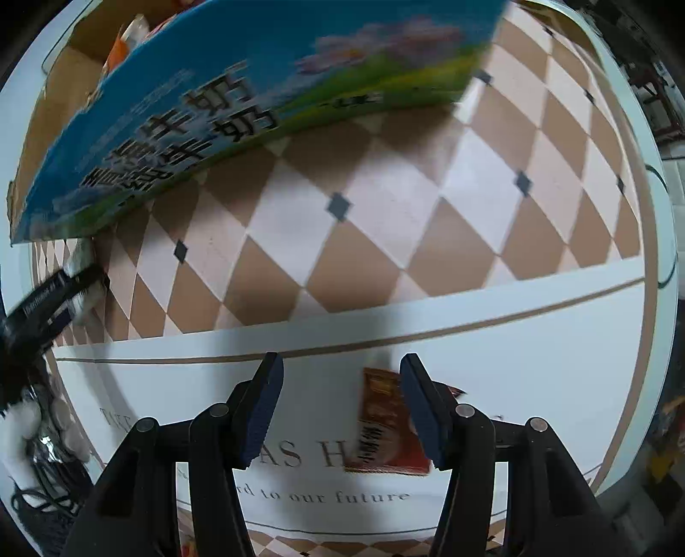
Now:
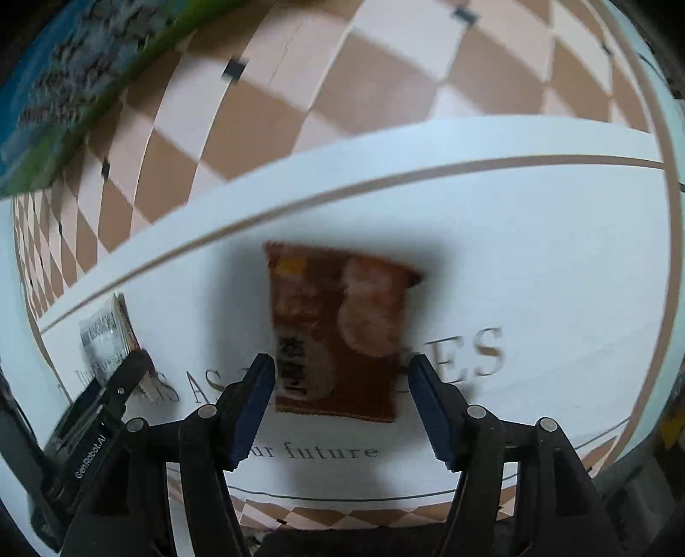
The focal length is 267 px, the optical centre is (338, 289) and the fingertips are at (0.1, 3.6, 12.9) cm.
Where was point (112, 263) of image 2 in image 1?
[184, 342]
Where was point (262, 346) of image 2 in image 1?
[346, 431]
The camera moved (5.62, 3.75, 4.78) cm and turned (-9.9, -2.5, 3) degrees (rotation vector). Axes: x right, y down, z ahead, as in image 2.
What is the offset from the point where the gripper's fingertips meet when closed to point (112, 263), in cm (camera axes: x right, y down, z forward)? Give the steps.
Same point in image 1: (184, 342)
Lens distortion: too large to triangulate
Depth: about 14.6 cm
Right of the camera: about -17.1 cm
Down from the camera: about -2.0 cm
Offset = (right, down, depth) - fingertips = (-17.1, -2.0, 14.6) - (0.1, 3.6, 12.9) = (-17.2, -5.6, 1.7) cm
Between the fingers? no
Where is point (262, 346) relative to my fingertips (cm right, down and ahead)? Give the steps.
Same point in image 1: (346, 431)
Lens distortion: large, but it has little effect on this depth
With the camera's turn undone = (346, 431) rotated by (9.9, 2.5, -3) degrees = (362, 376)
Parallax in x = 362 - 262 = 100 px
Pixels from centre = 362 - 338 = 24 px
Depth = (focal length * move right - pixels from centre * move ahead) / parallax = (267 * 5.62 - 24 * 4.78) / 100 = (1500.54 - 114.72) / 100 = 1385.82 / 100 = 13.9 cm
Right of the camera: about -4.1 cm
Down from the camera: about 3.1 cm
Offset = (right, down, depth) - fingertips = (-4.1, 3.1, 13.9) - (0.1, 3.6, 12.9) = (-4.2, -0.5, 1.0) cm
Between the fingers? maybe
